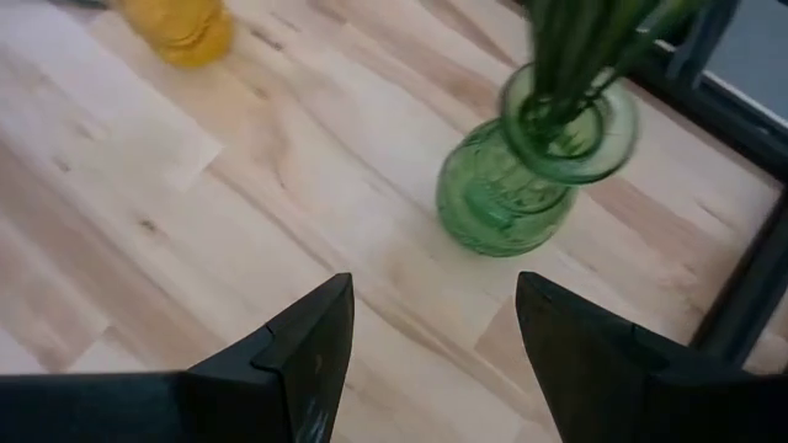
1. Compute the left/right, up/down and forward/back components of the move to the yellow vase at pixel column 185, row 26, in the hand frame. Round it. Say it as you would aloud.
fifteen centimetres left, nine centimetres up and eighteen centimetres forward
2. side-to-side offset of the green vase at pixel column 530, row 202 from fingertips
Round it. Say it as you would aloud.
five centimetres right
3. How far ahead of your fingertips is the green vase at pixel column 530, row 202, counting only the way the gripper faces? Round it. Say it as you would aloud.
seven centimetres
